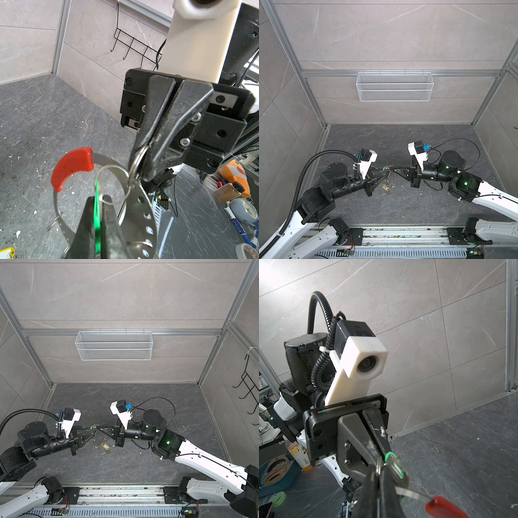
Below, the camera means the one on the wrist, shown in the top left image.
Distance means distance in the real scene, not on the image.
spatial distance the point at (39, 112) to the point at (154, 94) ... 24.1 inches
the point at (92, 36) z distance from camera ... 28.5 inches
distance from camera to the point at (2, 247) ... 10.8 inches
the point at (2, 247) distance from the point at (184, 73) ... 17.8 inches
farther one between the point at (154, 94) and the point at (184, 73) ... the point at (184, 73)
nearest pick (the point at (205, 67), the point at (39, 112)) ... the point at (205, 67)
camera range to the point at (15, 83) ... 23.8 inches
